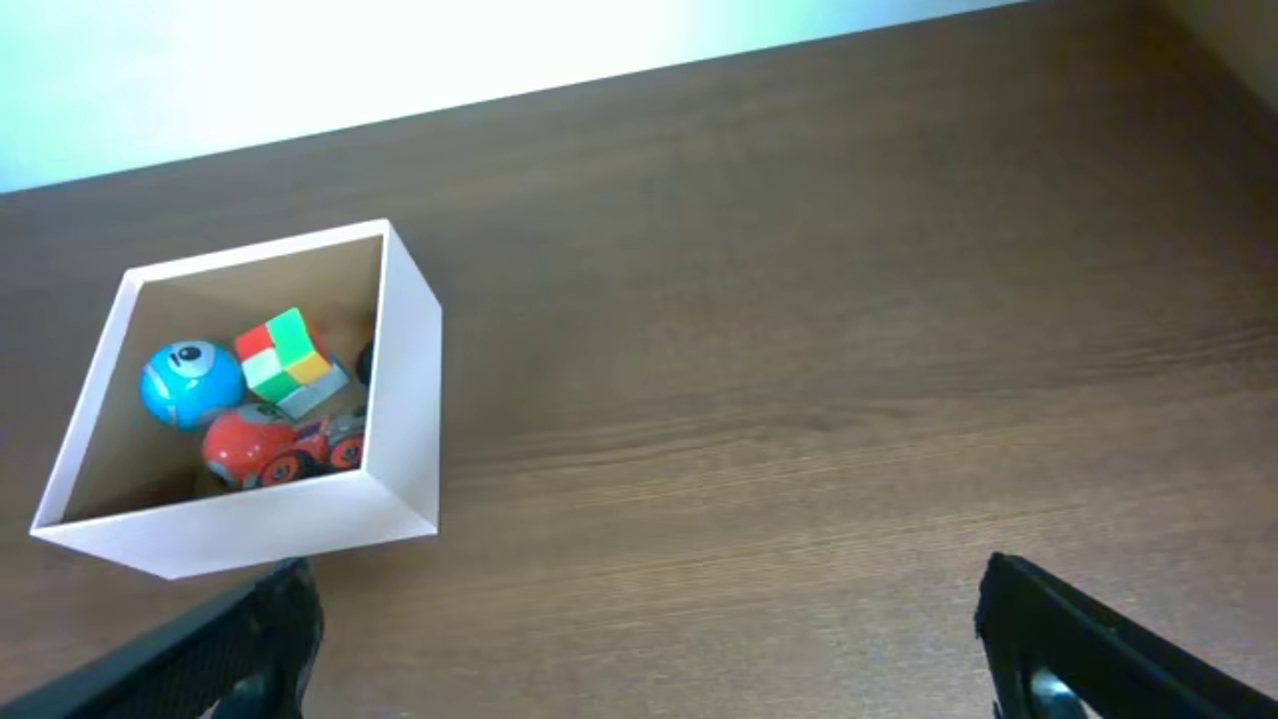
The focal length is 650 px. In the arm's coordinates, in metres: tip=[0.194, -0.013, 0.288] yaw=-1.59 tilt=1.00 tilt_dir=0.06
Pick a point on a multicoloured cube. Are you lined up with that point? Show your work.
Multicoloured cube: at (294, 378)
Where the gripper would land if lowered vertically: below the picture
Gap right in the picture ≈ -0.273 m
Gap up in the picture ≈ 0.209 m
Picture right, in the arm's axes = (cos(yaw), sin(yaw)) = (cos(-1.59), sin(-1.59)) = (-0.019, -1.000)
Picture up, in the arm's axes = (-sin(yaw), cos(yaw)) = (1.000, -0.019)
Move = gap right · picture right + gap up · picture up = -0.273 · (-0.019, -1.000) + 0.209 · (1.000, -0.019) = (0.214, 0.269) m
Goal = tip + move = (0.194, -0.013) + (0.214, 0.269) = (0.408, 0.256) m
Length of the move = √(0.214² + 0.269²) = 0.344 m
Lined up (within 0.02 m)? 0.344 ≥ 0.02, so no
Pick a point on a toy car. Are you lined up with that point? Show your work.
Toy car: at (264, 452)
Where the gripper would land if lowered vertically: below the picture
Gap right in the picture ≈ -0.270 m
Gap up in the picture ≈ 0.148 m
Picture right, in the arm's axes = (cos(yaw), sin(yaw)) = (cos(-1.59), sin(-1.59)) = (-0.019, -1.000)
Picture up, in the arm's axes = (-sin(yaw), cos(yaw)) = (1.000, -0.019)
Move = gap right · picture right + gap up · picture up = -0.270 · (-0.019, -1.000) + 0.148 · (1.000, -0.019) = (0.153, 0.267) m
Goal = tip + move = (0.194, -0.013) + (0.153, 0.267) = (0.347, 0.254) m
Length of the move = √(0.153² + 0.267²) = 0.308 m
Lined up (within 0.02 m)? 0.308 ≥ 0.02, so no
